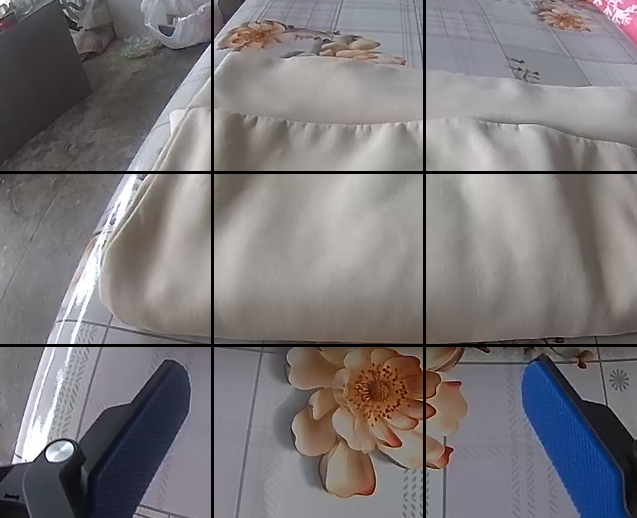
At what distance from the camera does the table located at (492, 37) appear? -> 441 mm
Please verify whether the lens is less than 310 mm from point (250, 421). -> Yep
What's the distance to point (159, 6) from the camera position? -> 1273 mm
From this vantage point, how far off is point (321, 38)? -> 436 mm
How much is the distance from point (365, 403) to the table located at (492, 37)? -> 461 mm
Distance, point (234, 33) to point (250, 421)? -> 442 mm
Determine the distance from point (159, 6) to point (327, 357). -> 1552 mm
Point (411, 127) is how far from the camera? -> 272 mm
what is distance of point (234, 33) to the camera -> 456 mm
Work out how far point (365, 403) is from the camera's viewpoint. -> 204 mm
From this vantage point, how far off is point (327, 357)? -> 219 mm
